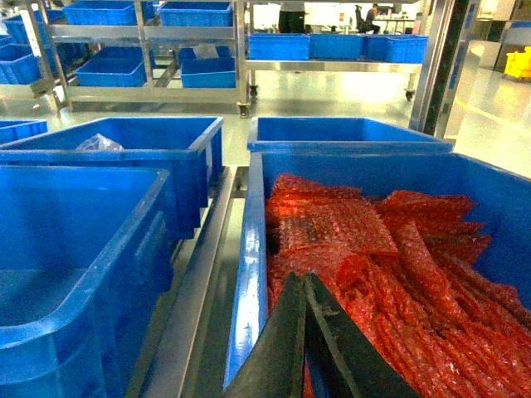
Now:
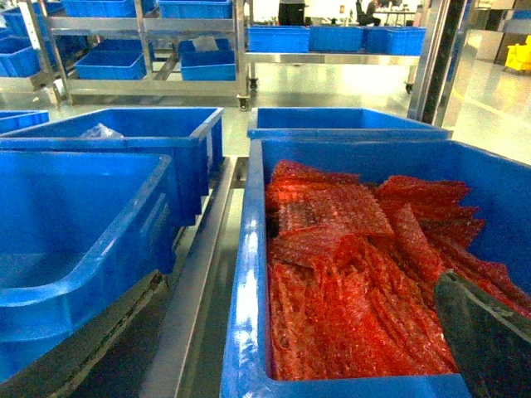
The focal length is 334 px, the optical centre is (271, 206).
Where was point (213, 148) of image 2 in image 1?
[213, 158]
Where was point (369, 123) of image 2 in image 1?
[371, 133]
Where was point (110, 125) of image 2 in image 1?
[109, 135]
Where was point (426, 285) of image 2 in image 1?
[432, 308]
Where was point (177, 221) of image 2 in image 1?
[176, 235]
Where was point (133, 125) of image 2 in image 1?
[132, 135]
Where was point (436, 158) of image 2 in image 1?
[440, 171]
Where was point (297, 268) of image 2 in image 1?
hidden
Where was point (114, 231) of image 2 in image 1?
[108, 255]
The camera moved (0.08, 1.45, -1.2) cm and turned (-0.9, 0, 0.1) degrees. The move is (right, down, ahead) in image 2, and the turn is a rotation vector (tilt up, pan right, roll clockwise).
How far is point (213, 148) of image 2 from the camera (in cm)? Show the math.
Match in image 1: (213, 158)
Lens distortion: small
Corrected for the turn = (213, 158) rotated by (0.9, 0, -0.1) degrees = (213, 153)
Shift in y = 153 - 148 = 5 px, too small to triangulate
Depth: about 85.8 cm
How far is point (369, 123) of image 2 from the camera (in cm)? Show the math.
Match in image 1: (371, 133)
Lens distortion: small
Corrected for the turn = (371, 133) rotated by (0.9, 0, -0.1) degrees = (371, 127)
Shift in y = 127 - 123 = 4 px, too small to triangulate
Depth: about 94.3 cm
